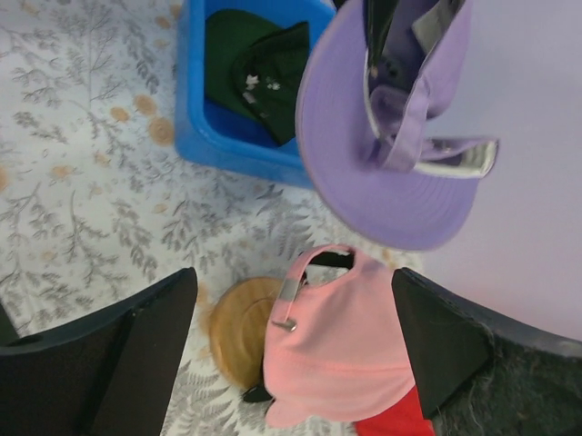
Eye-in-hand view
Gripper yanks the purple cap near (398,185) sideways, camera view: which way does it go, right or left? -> left
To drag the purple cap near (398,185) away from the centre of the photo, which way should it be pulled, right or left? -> right
